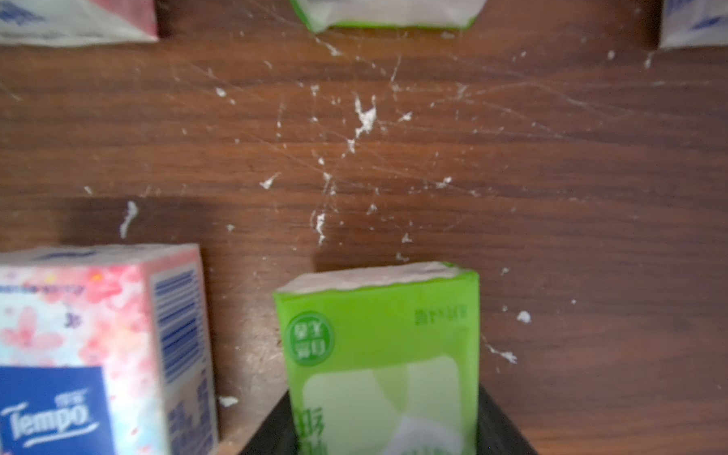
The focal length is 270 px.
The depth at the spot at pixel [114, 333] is 77 millimetres.
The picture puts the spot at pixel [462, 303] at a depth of 69 millimetres.
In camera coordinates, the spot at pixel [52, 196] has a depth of 103 millimetres.
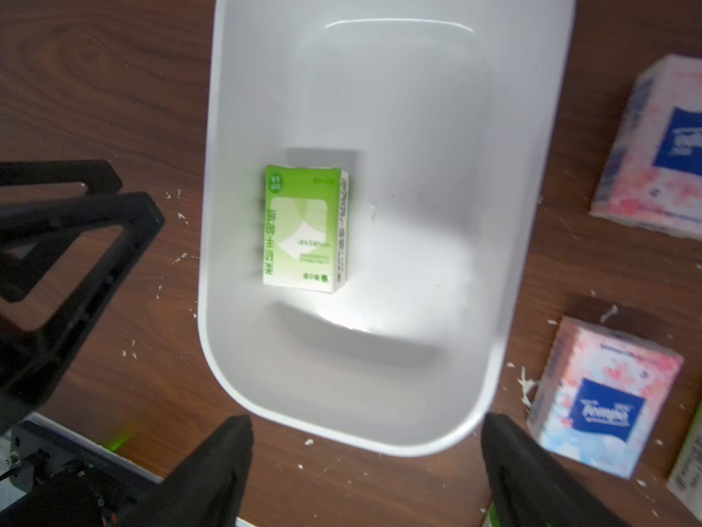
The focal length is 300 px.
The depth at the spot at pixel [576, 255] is 188 millimetres.
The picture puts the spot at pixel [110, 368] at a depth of 276 millimetres.
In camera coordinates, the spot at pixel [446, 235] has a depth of 198 millimetres.
